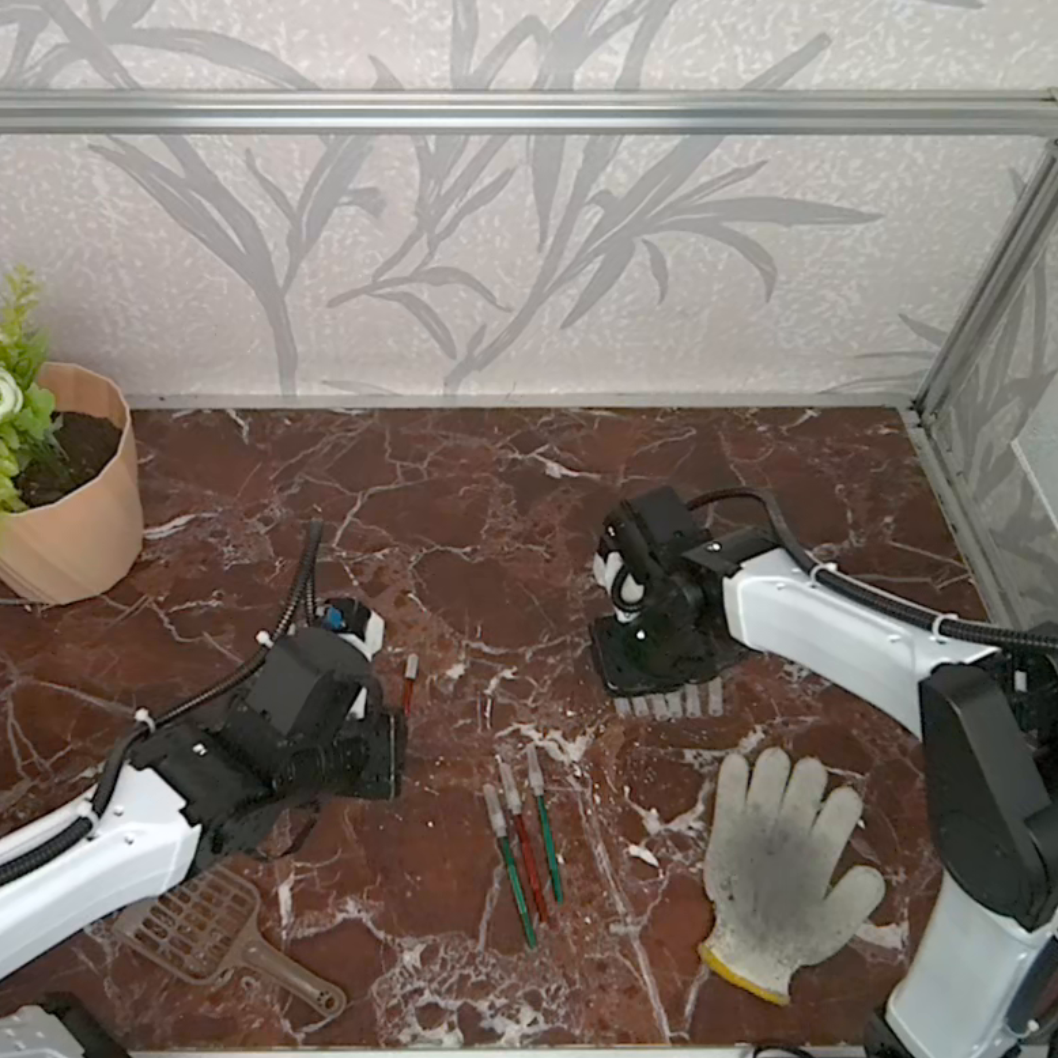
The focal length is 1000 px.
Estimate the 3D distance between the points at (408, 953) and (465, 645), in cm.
30.1
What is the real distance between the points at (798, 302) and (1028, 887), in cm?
81.6
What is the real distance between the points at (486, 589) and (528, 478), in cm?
16.5
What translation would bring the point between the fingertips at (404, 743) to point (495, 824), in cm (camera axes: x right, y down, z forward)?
8.1, 8.7, 5.7
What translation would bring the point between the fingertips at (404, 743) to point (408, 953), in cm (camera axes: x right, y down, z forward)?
0.3, 17.3, -0.8
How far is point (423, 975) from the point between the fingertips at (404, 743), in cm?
18.7
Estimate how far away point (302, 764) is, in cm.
67.4
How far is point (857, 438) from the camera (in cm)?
120.3
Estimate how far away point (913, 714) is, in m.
0.545
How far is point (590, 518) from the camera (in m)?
1.127
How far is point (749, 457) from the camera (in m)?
1.184
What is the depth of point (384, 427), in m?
1.209
